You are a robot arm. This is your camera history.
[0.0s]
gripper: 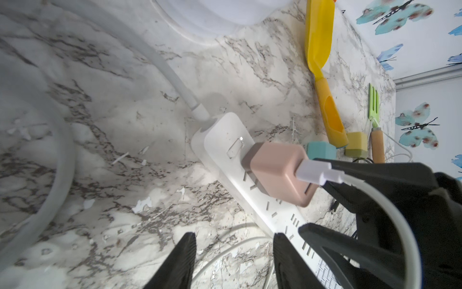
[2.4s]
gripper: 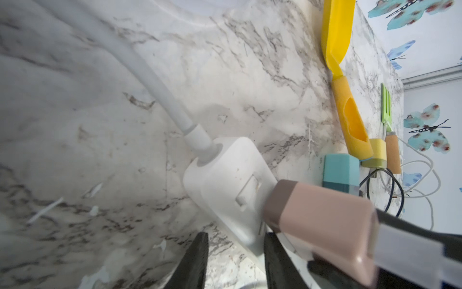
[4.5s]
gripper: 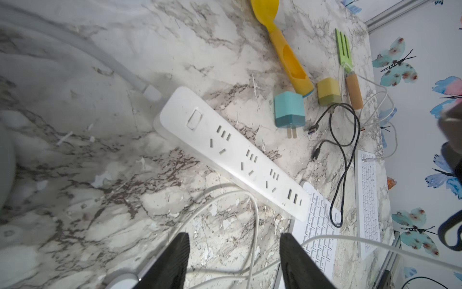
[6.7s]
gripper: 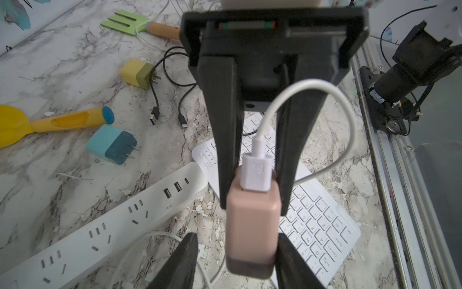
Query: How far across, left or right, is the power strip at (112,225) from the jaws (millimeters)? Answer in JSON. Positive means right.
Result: {"right_mm": -136}
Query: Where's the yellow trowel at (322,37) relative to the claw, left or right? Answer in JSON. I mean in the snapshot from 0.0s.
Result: {"answer": "right"}
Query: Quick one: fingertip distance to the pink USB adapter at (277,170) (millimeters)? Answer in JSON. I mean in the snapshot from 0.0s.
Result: {"answer_mm": 49}
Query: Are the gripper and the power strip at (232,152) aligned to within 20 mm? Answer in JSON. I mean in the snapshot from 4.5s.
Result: {"answer": true}
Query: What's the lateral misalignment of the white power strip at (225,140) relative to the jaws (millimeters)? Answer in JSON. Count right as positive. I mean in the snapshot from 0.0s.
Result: {"right_mm": -6}
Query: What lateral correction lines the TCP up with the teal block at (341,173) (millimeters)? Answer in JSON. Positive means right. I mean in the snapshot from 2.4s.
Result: {"right_mm": 118}
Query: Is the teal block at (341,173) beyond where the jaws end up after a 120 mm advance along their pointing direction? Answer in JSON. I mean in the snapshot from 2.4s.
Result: {"answer": false}
